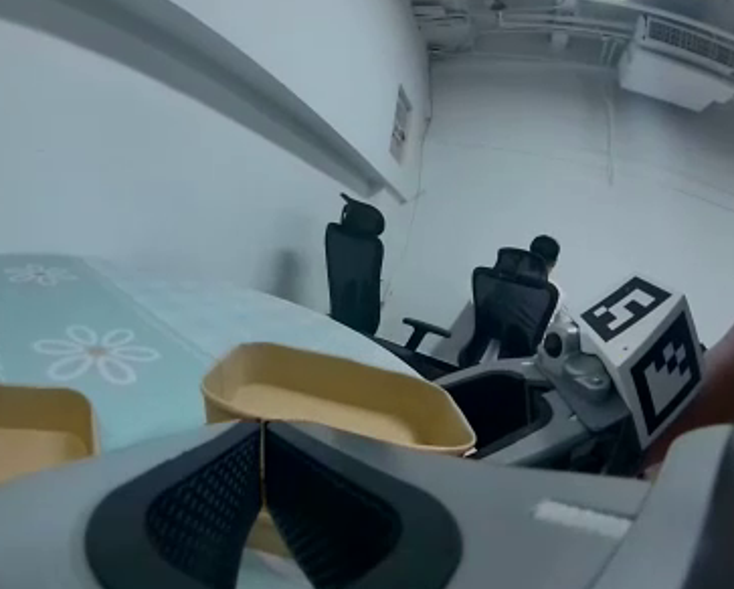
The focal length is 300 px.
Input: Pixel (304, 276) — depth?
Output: ~1868 mm
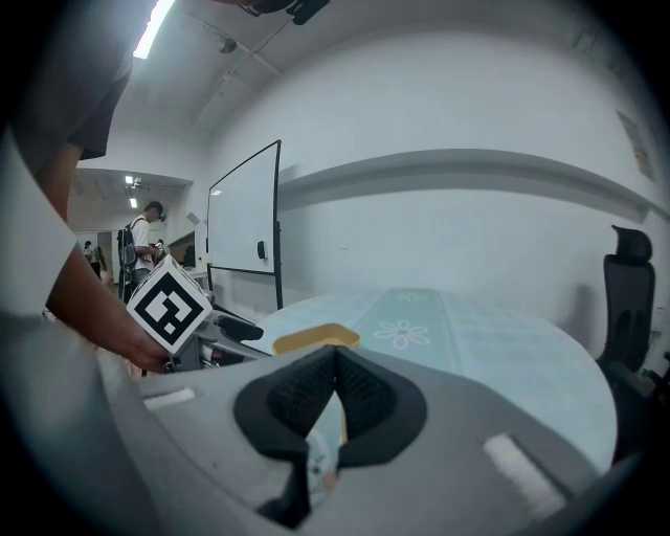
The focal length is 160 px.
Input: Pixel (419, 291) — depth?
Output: ~823 mm
